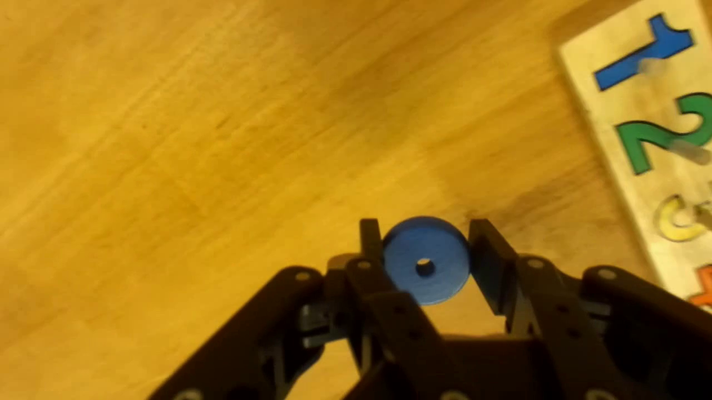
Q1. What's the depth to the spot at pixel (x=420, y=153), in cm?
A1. Around 22.2 centimetres.

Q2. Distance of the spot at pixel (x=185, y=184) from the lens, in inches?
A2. Approximately 9.8 inches.

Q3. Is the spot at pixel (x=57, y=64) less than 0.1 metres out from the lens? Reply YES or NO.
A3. NO

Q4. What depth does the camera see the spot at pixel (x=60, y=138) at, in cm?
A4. It's 24.8 centimetres away.

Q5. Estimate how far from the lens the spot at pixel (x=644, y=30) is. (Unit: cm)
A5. The depth is 18.2 centimetres.

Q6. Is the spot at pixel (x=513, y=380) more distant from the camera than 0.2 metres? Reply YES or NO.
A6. NO

